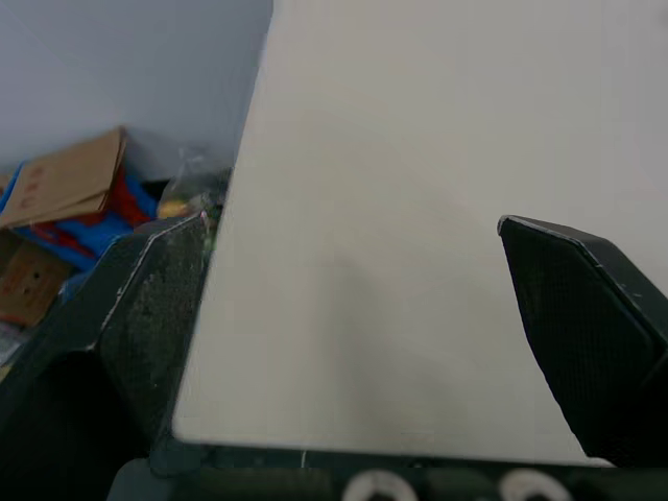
Can you estimate how far point 115,276 is from point 102,145, in cm?
Answer:
roughly 95.4 cm
Which of these is closer to the viewer: point 358,368 or point 572,328?
Answer:
point 572,328
What's the camera depth reading for point 31,251, in cm?
Answer:
roughly 96.3 cm
If you measured from the camera, would point 576,234 or point 323,242 be closer?
Answer:
point 576,234
I wonder if point 102,145 is further away from the camera than point 115,276.
Answer:
yep
Estimate, in the real 3D scene, the distance from point 358,368 to point 576,234. (Unit: cm)
Answer:
roughly 8.8 cm
Straight-line distance, point 572,328 to point 31,251, in cm?
Answer:
roughly 117.4 cm
